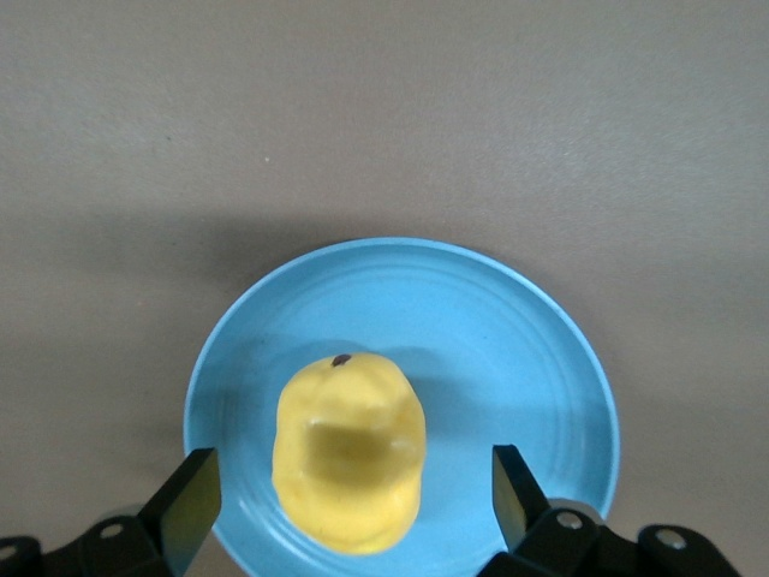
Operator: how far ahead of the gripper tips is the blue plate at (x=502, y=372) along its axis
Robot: about 5.3 cm
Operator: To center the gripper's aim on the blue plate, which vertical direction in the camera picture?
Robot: up
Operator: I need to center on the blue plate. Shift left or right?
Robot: right
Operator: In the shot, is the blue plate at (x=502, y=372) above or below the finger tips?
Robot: above
